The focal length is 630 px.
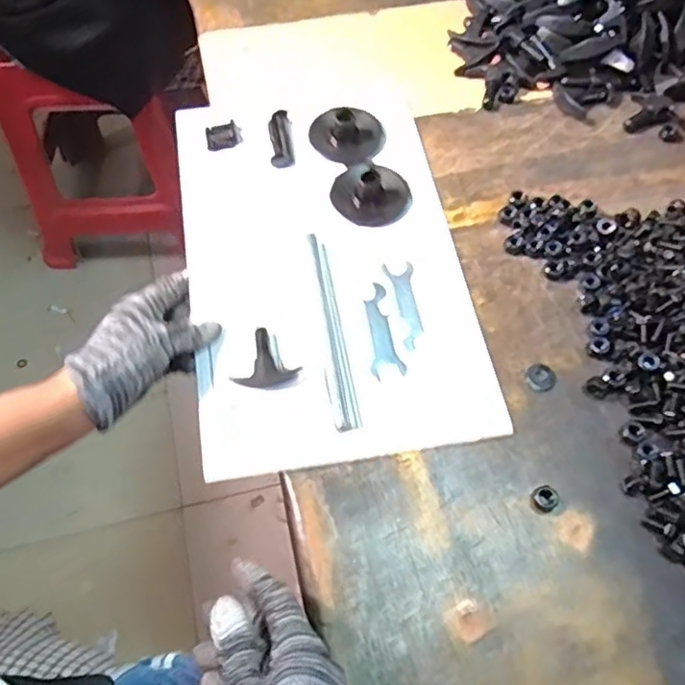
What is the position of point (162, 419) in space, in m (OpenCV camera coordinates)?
(-0.359, 0.153, 1.263)

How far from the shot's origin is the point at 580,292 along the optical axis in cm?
52.8

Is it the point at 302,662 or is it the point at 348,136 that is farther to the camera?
the point at 348,136

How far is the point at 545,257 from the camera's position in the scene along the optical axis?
21.48 inches

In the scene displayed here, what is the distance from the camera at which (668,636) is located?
1.352 feet

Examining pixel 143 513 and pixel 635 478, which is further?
pixel 143 513

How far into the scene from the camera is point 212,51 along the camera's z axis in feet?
2.220

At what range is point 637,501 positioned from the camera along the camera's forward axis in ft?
1.473

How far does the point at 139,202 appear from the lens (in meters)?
1.267

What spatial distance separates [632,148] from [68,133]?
1.291 meters

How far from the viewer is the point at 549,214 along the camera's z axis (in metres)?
0.556

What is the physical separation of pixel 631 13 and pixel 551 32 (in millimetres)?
84

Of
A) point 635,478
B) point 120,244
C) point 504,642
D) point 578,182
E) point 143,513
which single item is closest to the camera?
point 504,642

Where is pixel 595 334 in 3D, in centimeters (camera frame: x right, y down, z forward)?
(20.2, -0.6, 51.0)

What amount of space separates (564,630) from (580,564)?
0.045 meters

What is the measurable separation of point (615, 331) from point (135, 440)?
1.003 meters

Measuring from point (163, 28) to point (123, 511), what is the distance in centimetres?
84.6

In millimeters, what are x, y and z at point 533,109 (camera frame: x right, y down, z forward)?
(193, -236, 643)

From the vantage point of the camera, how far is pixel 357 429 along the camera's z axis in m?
0.467

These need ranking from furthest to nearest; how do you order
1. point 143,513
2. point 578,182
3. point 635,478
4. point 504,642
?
point 143,513 > point 578,182 > point 635,478 > point 504,642

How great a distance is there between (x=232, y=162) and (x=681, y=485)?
0.455m

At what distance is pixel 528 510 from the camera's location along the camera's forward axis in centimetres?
44.5
